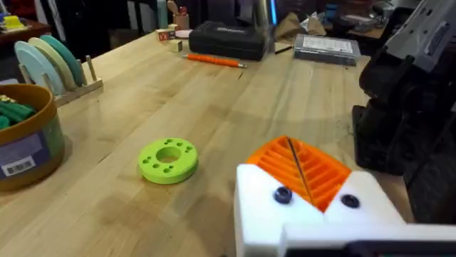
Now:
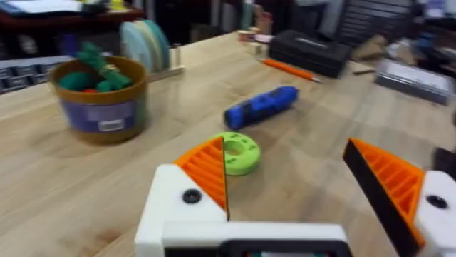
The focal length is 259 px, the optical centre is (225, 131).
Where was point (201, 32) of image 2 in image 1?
[120, 38]
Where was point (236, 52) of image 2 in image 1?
[158, 53]
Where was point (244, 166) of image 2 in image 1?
[183, 171]
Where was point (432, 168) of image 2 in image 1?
[354, 125]
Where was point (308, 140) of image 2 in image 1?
[243, 127]
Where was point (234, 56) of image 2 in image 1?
[156, 58]
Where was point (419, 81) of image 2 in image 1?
[330, 49]
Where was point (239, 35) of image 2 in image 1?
[157, 34]
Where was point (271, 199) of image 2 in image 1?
[217, 196]
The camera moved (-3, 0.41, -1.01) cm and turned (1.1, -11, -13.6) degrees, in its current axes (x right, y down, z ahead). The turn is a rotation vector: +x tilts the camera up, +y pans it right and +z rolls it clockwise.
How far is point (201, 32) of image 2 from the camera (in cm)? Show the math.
In image 1: (120, 38)
Lens distortion: small
Without the rotation = (120, 38) rotated by (-1.1, 11, 13.6) degrees = (197, 33)
Parallax in x = 197 − 201 = -4 px, too small to triangulate
Depth ≈ 237.2 cm
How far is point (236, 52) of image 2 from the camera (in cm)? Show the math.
In image 1: (158, 53)
Lens distortion: small
Without the rotation = (158, 53) rotated by (-1.1, 11, 13.6) degrees = (228, 53)
Parallax in x = 228 − 236 = -8 px, too small to triangulate
Depth ≈ 83.5 cm
